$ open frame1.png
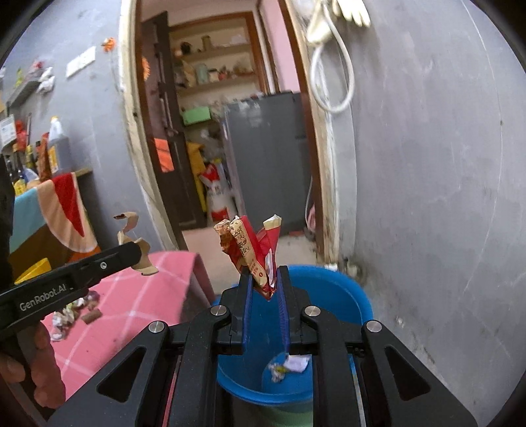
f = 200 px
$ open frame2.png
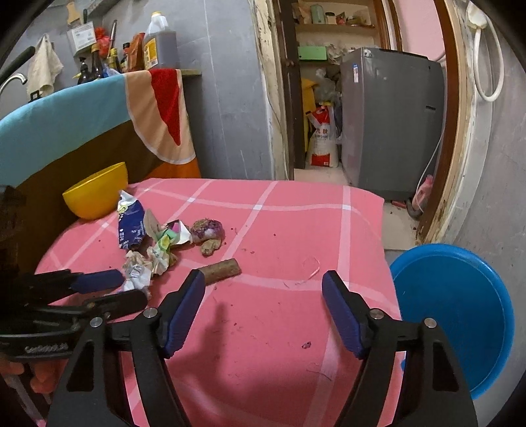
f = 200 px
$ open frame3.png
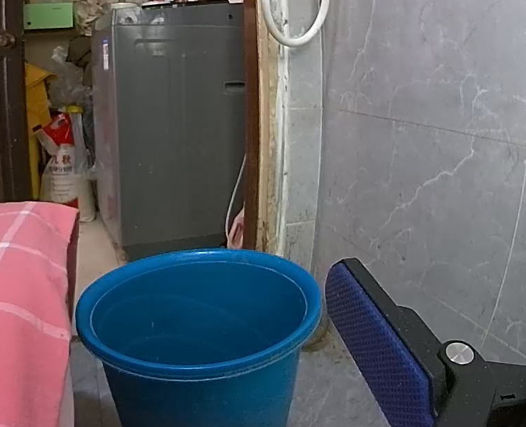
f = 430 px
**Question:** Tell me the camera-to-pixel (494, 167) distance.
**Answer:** 57.0 cm or so.

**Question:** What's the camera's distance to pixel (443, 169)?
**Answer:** The camera is 67.0 cm from pixel (443, 169).

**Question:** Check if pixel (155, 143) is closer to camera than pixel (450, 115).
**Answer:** Nope

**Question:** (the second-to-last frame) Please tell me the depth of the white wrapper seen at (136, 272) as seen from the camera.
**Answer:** The white wrapper seen at (136, 272) sits about 13.5 cm away.

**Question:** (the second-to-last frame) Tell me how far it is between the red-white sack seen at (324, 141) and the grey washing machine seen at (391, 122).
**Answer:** Best guess: 62.7 cm.

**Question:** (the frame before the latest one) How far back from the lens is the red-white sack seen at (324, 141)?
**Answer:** About 130.5 cm from the camera.

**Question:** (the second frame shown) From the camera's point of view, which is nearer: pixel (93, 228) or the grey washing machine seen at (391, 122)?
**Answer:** Pixel (93, 228).

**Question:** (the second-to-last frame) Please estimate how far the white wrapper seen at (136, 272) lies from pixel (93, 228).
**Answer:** Around 17.8 cm.

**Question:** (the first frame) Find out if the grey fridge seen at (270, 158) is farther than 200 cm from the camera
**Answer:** Nope

